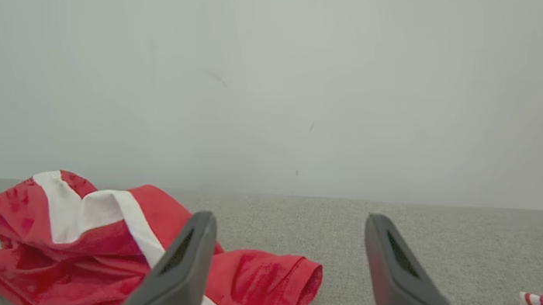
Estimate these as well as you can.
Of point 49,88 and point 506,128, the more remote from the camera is point 49,88.
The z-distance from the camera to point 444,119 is 605 mm.
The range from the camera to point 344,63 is 608 mm.
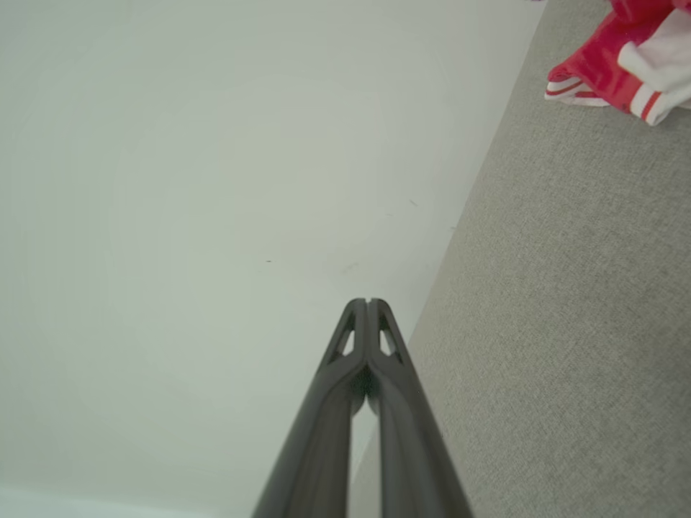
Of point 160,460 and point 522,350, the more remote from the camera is point 160,460.
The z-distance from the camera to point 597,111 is 202 mm.
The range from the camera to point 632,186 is 161 mm.
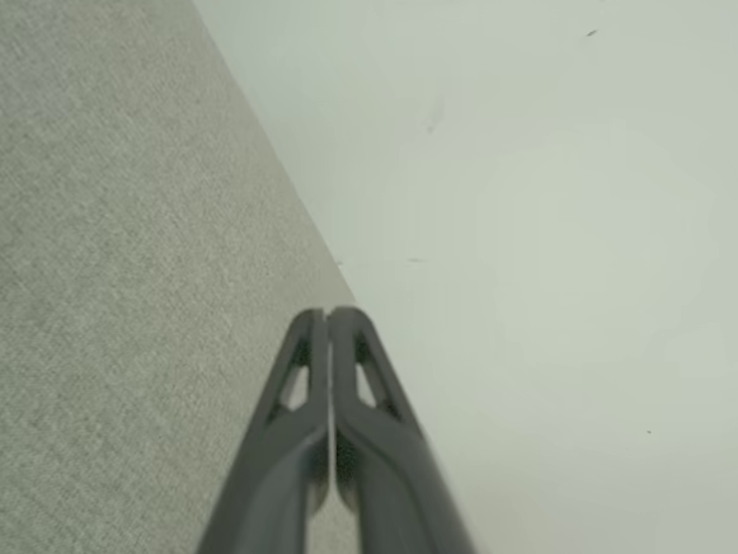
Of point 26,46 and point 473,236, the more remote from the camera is point 473,236.
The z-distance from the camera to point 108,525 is 175 mm.
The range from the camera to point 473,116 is 672 mm.
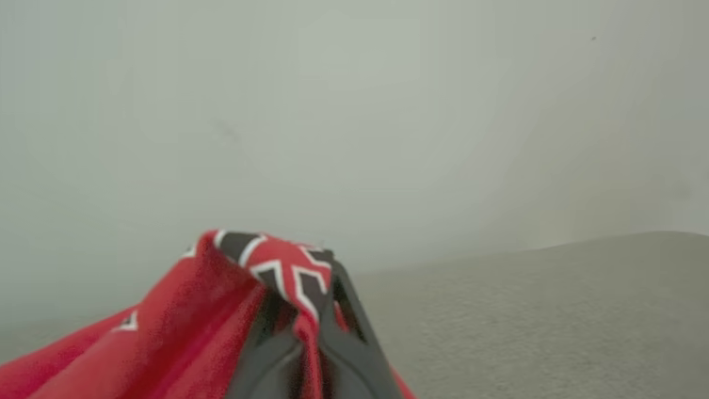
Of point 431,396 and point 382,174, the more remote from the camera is point 382,174.
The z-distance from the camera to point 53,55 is 473 mm.
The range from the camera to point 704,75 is 755 mm.
